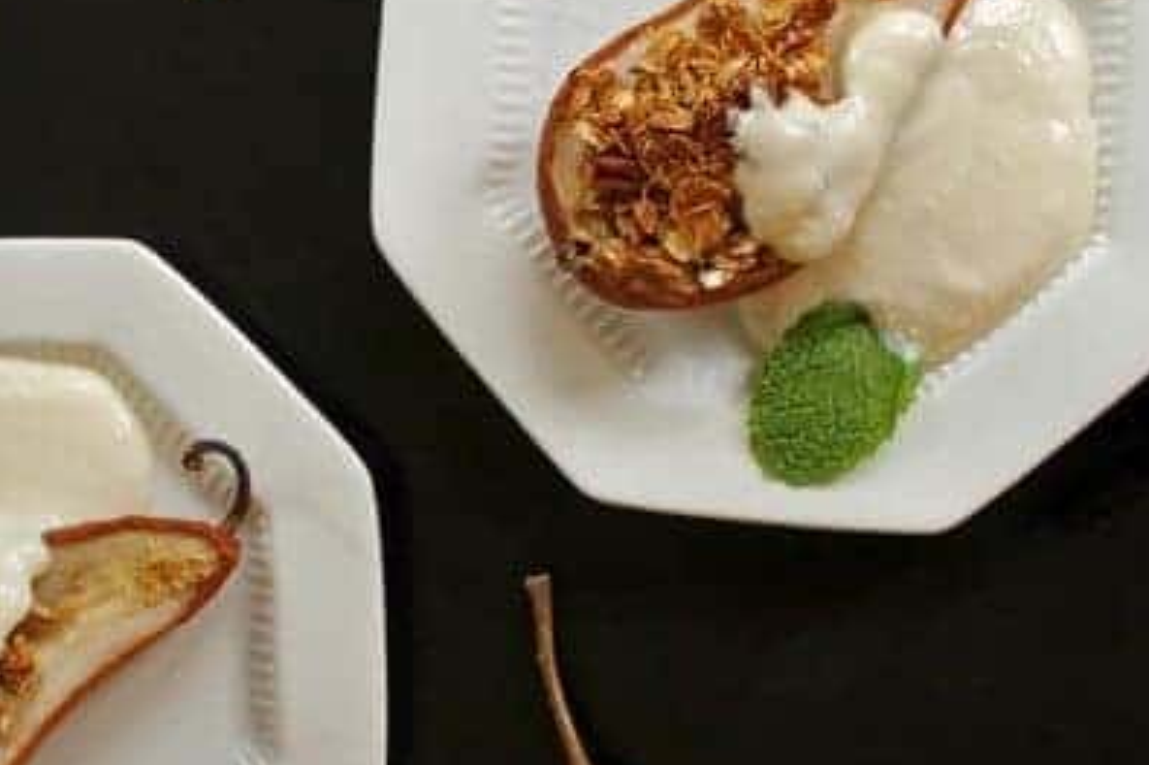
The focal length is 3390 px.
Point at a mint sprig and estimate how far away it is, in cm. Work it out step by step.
Pixel: (827, 397)
Opposite edges: (775, 475), (874, 327)
Size in the image = √((874 - 775)² + (475 - 327)²) = 178 px
Real size ≈ 3.8 cm
Depth = focal length × real size / size in the image = 3390 × 3.8 / 178 = 72.4 cm
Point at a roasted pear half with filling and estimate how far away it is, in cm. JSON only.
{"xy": [772, 42], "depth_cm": 69.9}
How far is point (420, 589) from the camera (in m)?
0.764
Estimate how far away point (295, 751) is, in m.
0.753
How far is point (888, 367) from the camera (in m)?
0.715
